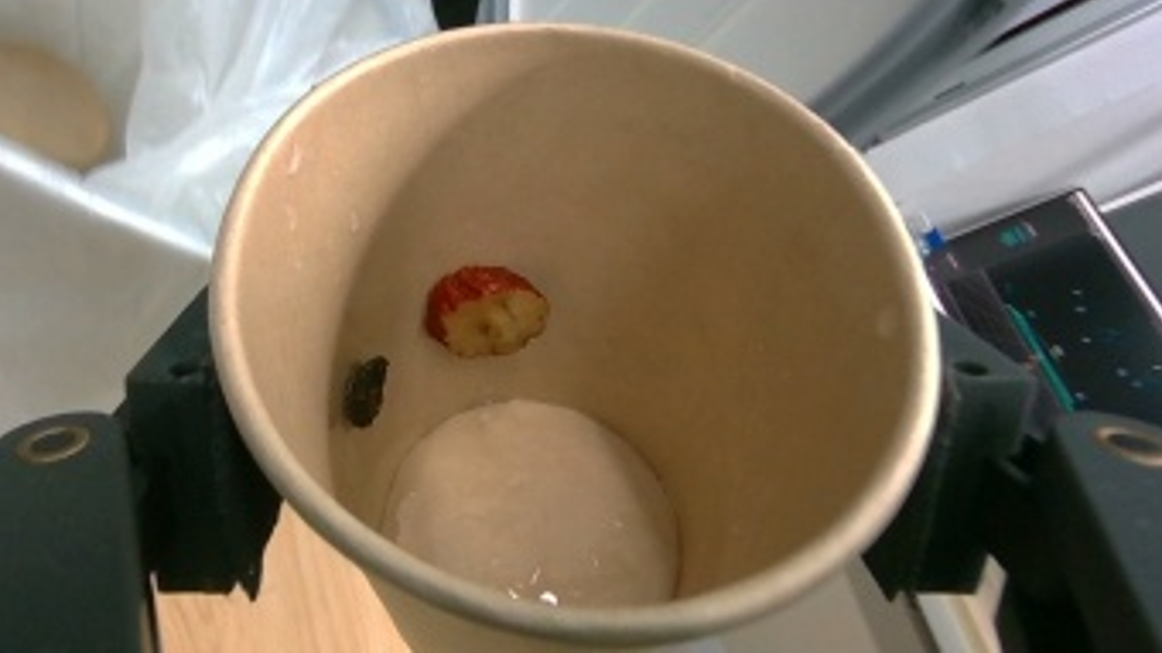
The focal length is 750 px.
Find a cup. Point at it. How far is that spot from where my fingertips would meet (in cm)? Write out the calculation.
Where the fingertips would meet: at (535, 285), depth ≈ 11.2 cm
Cup: at (575, 155), depth ≈ 11.1 cm
Ahead = object depth - fingertip depth = 11.1 - 11.2 = -0.1 cm
Right of the fingertips ≈ 0.6 cm
Down from the fingertips ≈ -1.9 cm
Distance = √(ahead² + right² + down²) = √((-0.1)² + 0.6² + (-1.9)²) = 2.0 cm
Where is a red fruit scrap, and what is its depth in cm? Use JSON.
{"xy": [487, 319], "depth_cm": 13.5}
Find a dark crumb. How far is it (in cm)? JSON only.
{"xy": [370, 370], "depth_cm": 12.0}
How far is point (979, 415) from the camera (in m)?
0.07
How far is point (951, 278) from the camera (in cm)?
151.5
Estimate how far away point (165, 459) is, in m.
0.07
